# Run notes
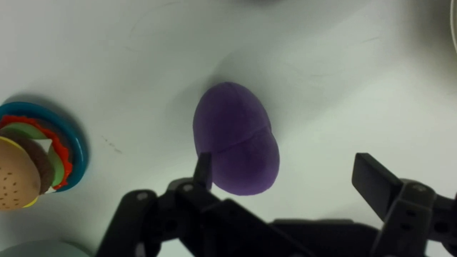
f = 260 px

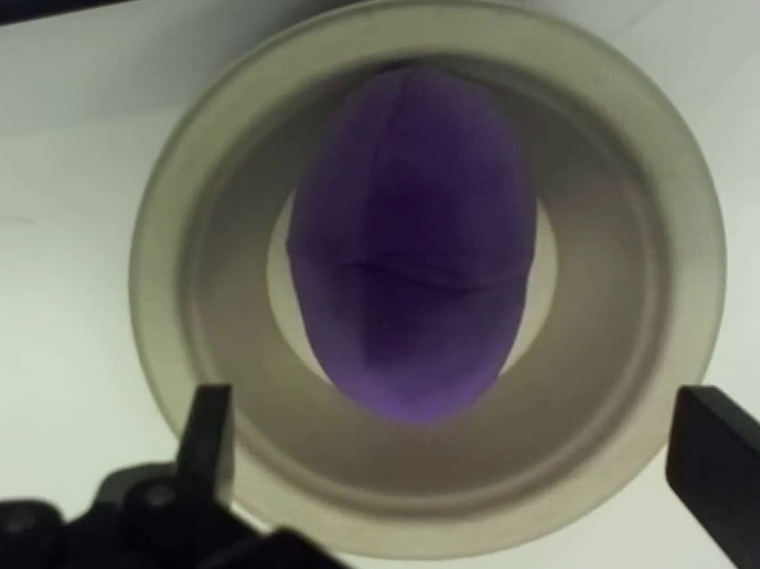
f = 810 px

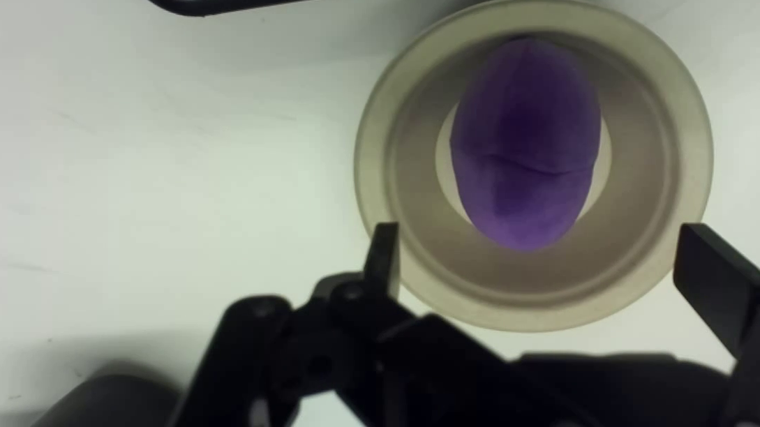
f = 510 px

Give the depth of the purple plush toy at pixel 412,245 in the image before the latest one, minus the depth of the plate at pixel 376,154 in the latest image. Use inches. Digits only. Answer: -2.5
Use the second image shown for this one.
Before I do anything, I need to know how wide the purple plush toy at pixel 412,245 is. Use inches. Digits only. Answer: 2.3
